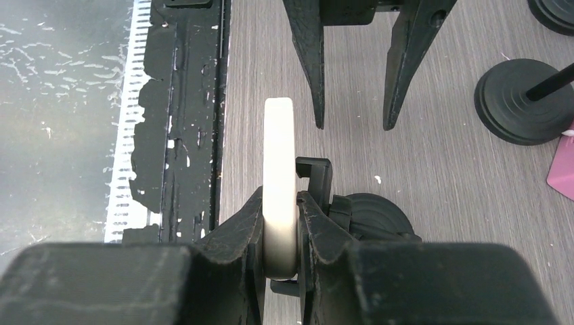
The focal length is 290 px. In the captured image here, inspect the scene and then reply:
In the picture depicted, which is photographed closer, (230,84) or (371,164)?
(371,164)

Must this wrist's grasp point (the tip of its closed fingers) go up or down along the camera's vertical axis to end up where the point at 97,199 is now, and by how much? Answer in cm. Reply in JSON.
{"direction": "down", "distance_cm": 2.8}

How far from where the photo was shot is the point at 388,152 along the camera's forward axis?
1.184ft

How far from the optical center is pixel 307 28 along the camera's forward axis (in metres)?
0.169

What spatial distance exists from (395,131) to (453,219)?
0.123 meters

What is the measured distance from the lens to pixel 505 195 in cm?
34.2

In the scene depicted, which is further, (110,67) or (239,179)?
(110,67)

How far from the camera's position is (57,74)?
40.4 cm

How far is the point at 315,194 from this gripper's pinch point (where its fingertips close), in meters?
0.035

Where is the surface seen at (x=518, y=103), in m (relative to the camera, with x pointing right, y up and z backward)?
(0.276, 0.071, -0.347)

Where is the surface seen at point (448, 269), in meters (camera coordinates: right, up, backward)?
(0.018, -0.012, -0.033)

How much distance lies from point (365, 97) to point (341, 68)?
51mm

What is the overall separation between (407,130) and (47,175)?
0.461 meters

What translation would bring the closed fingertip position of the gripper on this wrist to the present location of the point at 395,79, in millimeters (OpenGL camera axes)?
(71, 70, -37)

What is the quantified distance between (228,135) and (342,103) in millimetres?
152

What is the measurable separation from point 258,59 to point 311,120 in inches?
4.53

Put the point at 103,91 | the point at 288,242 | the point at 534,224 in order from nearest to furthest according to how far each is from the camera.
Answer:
the point at 288,242, the point at 534,224, the point at 103,91

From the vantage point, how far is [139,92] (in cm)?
39.2

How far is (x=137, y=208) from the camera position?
355mm

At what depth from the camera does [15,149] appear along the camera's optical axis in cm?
37.9

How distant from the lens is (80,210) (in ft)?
1.171

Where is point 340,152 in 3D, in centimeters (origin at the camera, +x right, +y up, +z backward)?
(6.4, 1.4, -36.4)

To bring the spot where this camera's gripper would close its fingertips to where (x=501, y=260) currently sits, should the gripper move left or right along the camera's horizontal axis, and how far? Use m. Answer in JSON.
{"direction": "right", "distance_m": 0.028}

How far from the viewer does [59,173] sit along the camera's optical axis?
369 mm

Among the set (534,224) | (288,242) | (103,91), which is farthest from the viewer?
(103,91)

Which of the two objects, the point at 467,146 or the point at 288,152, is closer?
the point at 288,152
